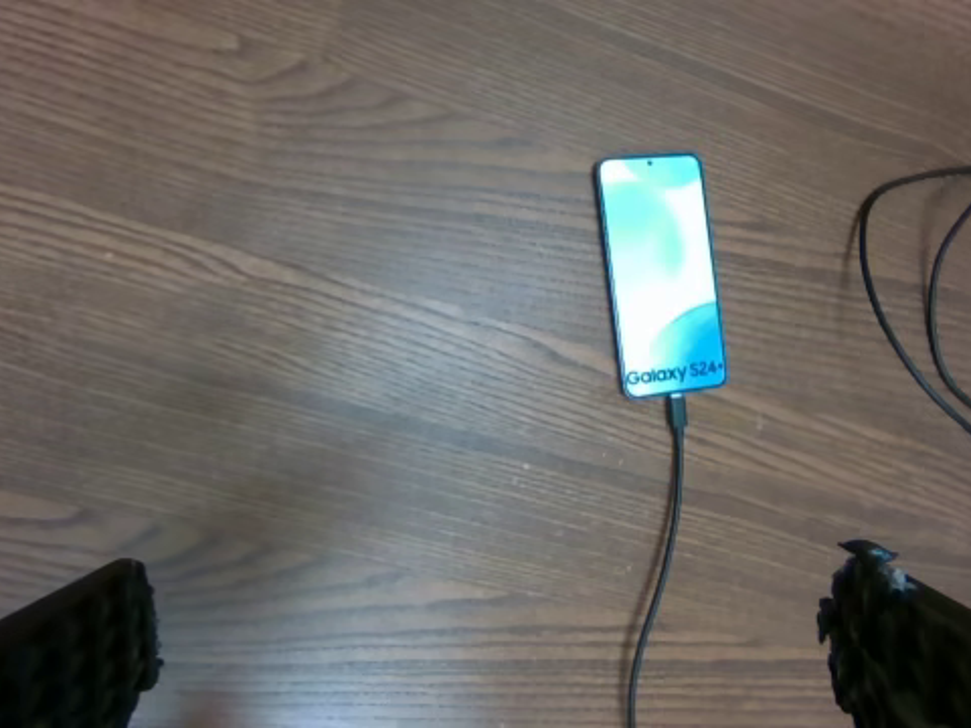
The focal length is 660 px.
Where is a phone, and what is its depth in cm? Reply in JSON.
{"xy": [654, 213], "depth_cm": 42.9}
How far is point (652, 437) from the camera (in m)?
0.435
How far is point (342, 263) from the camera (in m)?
0.393
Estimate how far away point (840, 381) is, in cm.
46.8
